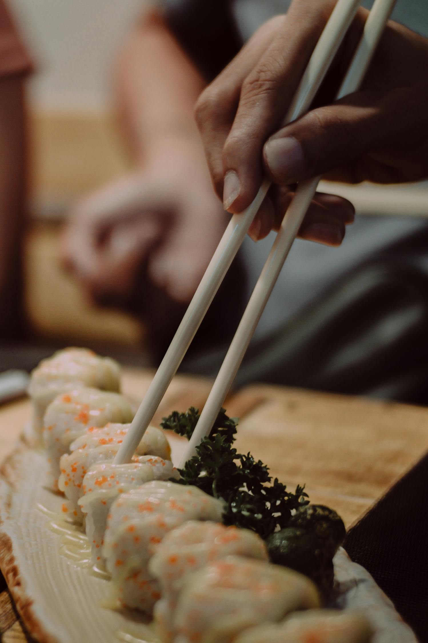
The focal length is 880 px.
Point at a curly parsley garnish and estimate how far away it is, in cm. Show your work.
Position in the image: (235, 477)
Opposite edges: (171, 414), (285, 526)
Apparent span = √((285 - 171)² + (526 - 414)²) = 160 px
Actual span ≈ 6.5 cm
Depth = focal length · actual span / apparent span = 880 · 6.5 / 160 = 35.8 cm
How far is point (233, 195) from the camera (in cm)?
37.5
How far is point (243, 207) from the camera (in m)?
0.376
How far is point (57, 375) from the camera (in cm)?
47.8
